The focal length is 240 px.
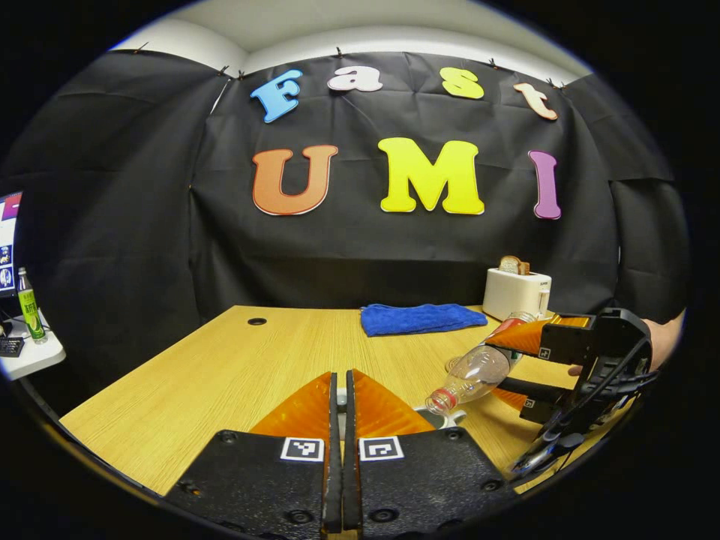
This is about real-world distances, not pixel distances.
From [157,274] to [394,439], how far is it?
0.781 metres

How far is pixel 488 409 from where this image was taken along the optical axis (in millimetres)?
233

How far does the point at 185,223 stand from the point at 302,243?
0.429 metres

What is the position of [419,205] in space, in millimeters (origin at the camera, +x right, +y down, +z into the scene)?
(178, -217, 662)

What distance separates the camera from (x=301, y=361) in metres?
0.379

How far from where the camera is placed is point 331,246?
67.4cm

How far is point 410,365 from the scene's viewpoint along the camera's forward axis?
37.8 cm

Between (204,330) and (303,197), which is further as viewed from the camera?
(303,197)

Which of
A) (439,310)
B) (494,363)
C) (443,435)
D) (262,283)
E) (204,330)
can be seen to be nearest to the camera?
(443,435)

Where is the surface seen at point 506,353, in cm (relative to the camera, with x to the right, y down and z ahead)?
(14.5, 9.1, 18.6)

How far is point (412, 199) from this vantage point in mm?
661

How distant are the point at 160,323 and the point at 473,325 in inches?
35.90

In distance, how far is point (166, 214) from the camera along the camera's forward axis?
1.799ft

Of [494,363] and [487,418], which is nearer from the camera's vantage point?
[494,363]

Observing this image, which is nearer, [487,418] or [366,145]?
[487,418]

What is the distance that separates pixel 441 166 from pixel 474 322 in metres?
0.525

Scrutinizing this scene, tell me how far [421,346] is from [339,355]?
0.170 meters

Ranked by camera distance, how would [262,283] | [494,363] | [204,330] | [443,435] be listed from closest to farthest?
[443,435] < [494,363] < [204,330] < [262,283]

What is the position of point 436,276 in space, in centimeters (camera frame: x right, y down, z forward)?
(23.0, 2.1, 68.3)

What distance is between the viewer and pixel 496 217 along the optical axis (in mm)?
648

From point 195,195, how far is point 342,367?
2.579 feet

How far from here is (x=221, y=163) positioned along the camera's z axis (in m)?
0.663

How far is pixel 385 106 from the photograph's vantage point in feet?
2.086
